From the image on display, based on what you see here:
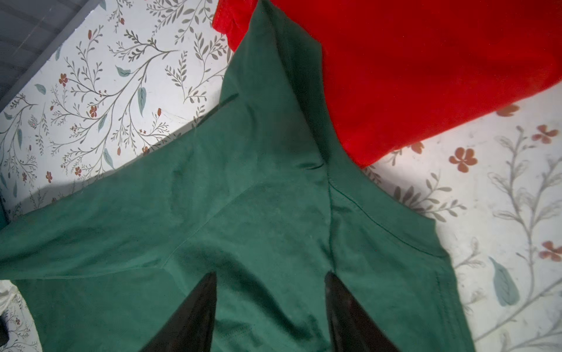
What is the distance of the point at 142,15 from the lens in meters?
0.233

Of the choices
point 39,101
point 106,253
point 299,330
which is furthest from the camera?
point 39,101

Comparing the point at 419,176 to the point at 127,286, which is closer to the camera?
the point at 419,176

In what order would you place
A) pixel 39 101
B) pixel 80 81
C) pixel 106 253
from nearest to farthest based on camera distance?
pixel 106 253
pixel 80 81
pixel 39 101

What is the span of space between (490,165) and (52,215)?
47.8 cm

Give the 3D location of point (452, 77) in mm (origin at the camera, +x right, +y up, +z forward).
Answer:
(107, 52, 116)

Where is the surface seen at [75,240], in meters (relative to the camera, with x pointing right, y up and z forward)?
(-0.265, -0.087, 0.267)

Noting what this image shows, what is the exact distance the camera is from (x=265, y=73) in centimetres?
13.8

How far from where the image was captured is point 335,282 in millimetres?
84

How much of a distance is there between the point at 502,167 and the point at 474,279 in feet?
0.268

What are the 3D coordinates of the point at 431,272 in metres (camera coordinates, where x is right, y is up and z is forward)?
(0.123, -0.072, 0.151)

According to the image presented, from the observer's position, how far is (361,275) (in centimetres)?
17.3

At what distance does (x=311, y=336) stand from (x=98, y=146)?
1.117ft

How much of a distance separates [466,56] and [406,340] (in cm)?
20.3

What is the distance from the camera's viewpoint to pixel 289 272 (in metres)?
0.187

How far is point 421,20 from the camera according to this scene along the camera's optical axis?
119 mm

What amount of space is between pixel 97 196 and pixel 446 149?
0.372 meters

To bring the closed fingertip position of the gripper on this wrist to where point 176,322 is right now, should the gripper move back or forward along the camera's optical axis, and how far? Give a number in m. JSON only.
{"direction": "back", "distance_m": 0.029}

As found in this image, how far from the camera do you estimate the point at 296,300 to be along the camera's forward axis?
18.8 centimetres

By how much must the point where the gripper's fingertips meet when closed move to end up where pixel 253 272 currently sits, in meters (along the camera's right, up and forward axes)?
(-0.017, -0.045, 0.106)

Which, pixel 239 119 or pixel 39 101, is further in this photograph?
pixel 39 101

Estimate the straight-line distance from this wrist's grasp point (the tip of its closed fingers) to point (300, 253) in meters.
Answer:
0.093

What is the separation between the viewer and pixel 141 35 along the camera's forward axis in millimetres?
236

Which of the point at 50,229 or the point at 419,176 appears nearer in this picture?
the point at 419,176

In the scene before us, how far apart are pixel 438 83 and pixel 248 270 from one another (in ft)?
0.681

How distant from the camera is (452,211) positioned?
153 millimetres

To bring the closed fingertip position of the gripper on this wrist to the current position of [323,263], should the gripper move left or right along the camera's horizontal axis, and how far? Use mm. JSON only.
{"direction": "right", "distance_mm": 48}
